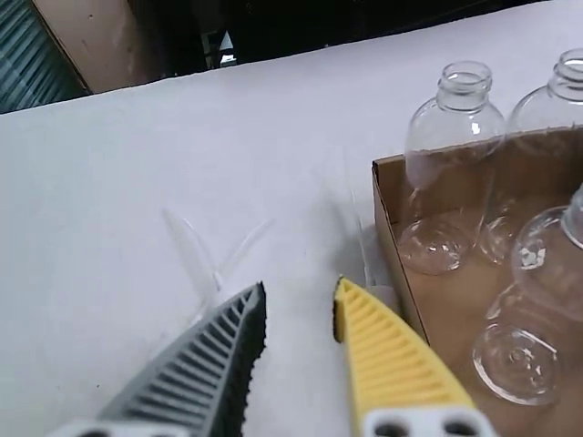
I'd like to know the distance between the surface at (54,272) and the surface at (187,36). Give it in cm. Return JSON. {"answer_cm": 106.1}
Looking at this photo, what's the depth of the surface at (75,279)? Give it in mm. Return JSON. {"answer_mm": 274}
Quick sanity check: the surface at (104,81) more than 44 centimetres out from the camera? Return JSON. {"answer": true}
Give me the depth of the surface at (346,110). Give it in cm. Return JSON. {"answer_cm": 34.5}
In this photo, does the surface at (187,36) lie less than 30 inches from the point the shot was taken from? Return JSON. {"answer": false}
